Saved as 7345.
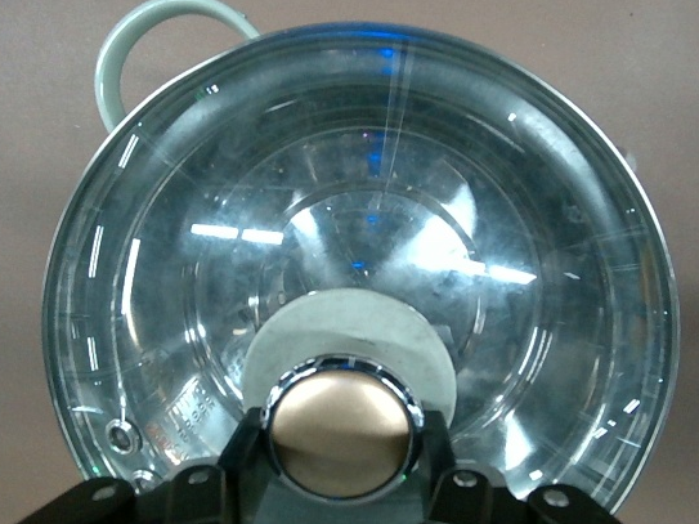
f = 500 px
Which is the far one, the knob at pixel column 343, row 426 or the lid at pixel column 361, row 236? The lid
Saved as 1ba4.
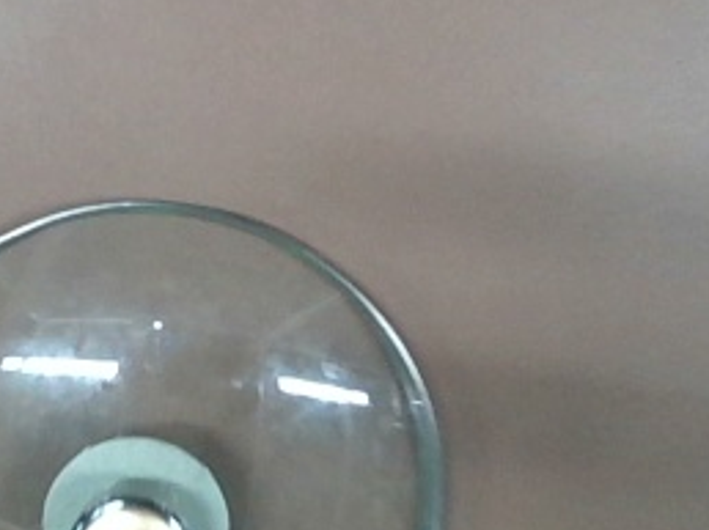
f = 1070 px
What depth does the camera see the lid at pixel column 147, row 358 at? Around 40.9cm
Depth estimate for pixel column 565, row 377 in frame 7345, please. Around 19.9cm
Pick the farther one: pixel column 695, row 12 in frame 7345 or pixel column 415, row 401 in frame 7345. Pixel column 695, row 12 in frame 7345
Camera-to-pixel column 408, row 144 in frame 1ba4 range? Around 41.5cm
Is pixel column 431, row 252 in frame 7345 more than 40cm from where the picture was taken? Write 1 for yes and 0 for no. 0
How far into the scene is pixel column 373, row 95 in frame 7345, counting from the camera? Around 18.4cm
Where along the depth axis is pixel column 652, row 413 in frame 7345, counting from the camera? Around 18.0cm
